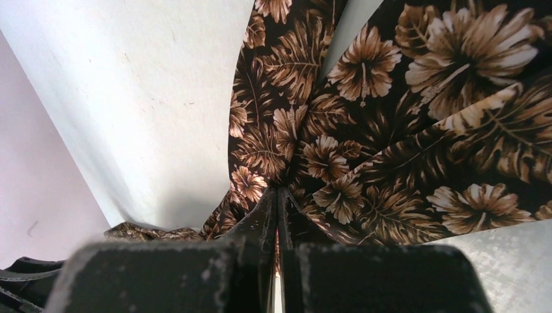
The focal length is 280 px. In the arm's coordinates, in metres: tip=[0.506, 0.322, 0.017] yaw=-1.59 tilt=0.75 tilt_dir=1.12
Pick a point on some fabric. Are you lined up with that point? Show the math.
Fabric: at (405, 145)
Where the gripper would land if it went straight down: (276, 190)
Gap right in the image ≈ 0.056 m
Gap up in the image ≈ 0.051 m
Image right, in the arm's axes = (cos(yaw), sin(yaw)) = (cos(-1.59), sin(-1.59)) = (-0.019, -1.000)
Image up, in the arm's axes = (-sin(yaw), cos(yaw)) = (1.000, -0.019)
Move = gap right × image right + gap up × image up = 0.056 × (-0.019, -1.000) + 0.051 × (1.000, -0.019) = (0.050, -0.057) m
Goal = tip + move = (0.506, 0.322) + (0.050, -0.057) = (0.556, 0.265) m
Length of the move = √(0.050² + (-0.057)²) = 0.076 m
Lined up (within 0.02 m)? 0.076 ≥ 0.02, so no
